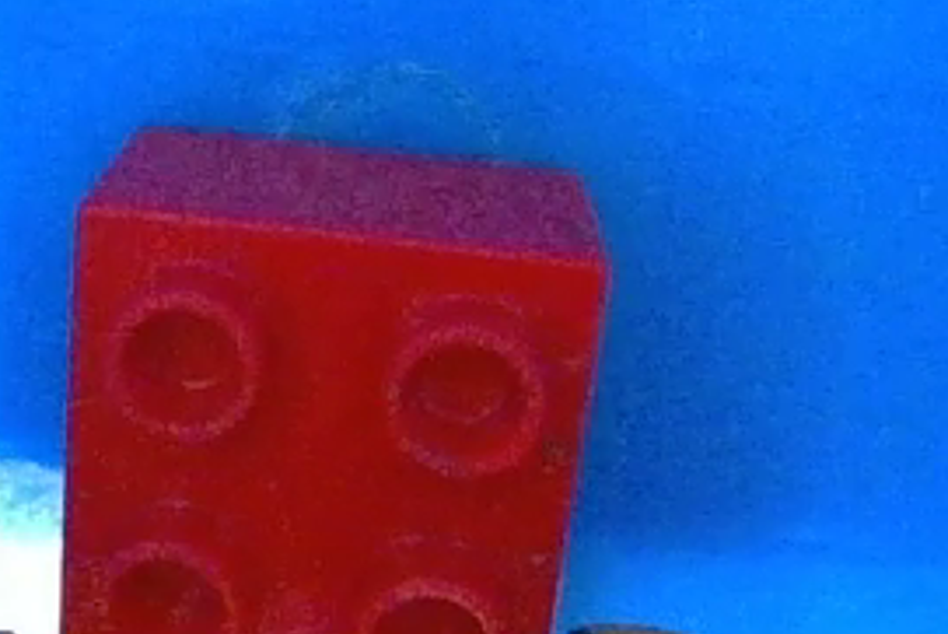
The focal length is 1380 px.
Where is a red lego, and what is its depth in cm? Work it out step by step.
Location: (334, 348)
Edge pixels: (68, 574), (553, 598)
Span in pixels = √((553 - 68)² + (598 - 574)²) = 486 px
Real span ≈ 2.9 cm
Depth = focal length × real span / span in pixels = 1380 × 2.9 / 486 = 8.2 cm
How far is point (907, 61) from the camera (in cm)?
9.1
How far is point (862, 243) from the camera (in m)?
0.10
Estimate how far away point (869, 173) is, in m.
0.09
